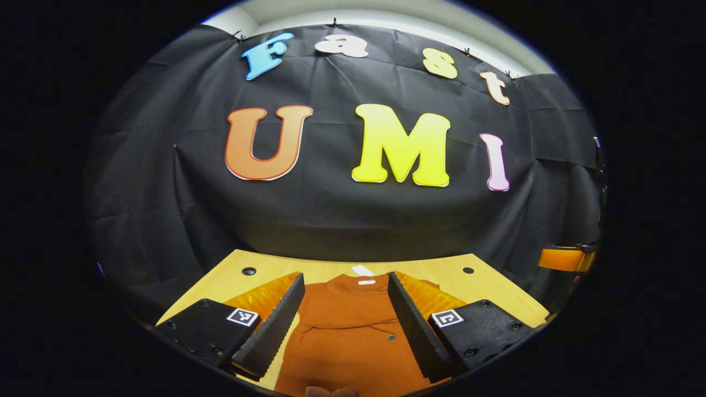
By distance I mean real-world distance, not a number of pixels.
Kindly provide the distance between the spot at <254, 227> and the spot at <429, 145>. Looks like 26.1 inches.
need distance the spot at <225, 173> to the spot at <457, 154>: ~31.6 inches
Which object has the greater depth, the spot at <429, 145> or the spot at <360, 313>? I think the spot at <429, 145>.
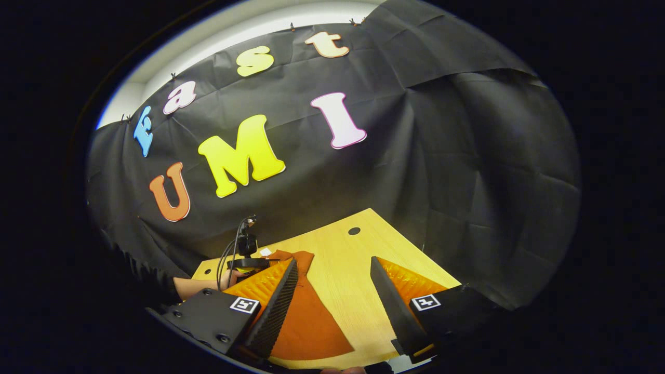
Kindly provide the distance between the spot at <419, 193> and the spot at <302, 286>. Looks like 31.2 inches.
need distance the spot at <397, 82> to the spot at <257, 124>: ~31.2 inches
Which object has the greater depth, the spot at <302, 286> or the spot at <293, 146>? I think the spot at <293, 146>.
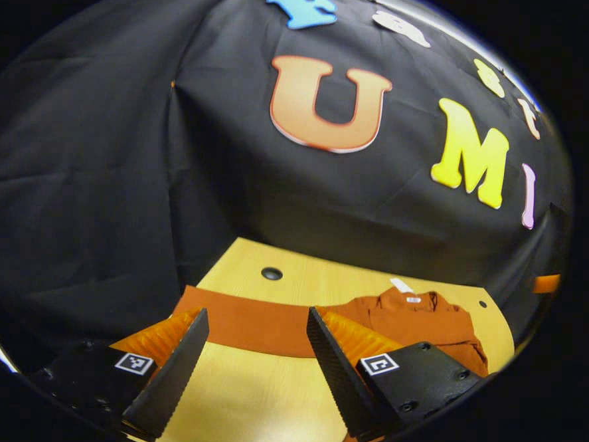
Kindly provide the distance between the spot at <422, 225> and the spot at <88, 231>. Looks like 33.2 inches.
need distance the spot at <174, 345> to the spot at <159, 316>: ~26.6 inches
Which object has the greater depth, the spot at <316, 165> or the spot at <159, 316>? I think the spot at <159, 316>.
